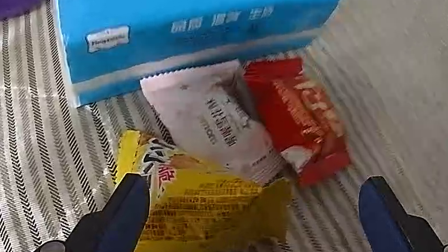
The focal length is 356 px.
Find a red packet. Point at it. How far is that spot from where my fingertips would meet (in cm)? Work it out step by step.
Where the fingertips would meet: at (253, 180), depth ≈ 13.1 cm
Red packet: at (297, 120), depth ≈ 17.4 cm
Ahead = object depth - fingertip depth = 17.4 - 13.1 = 4.3 cm
Right of the fingertips ≈ 2.1 cm
Down from the fingertips ≈ -1.9 cm
Distance = √(ahead² + right² + down²) = √(4.3² + 2.1² + (-1.9)²) = 5.1 cm
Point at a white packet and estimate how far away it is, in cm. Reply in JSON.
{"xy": [216, 120], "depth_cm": 16.7}
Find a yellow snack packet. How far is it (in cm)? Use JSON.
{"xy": [204, 206], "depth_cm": 12.7}
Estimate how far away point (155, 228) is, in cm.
12.0
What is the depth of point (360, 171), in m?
0.201
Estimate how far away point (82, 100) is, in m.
0.166
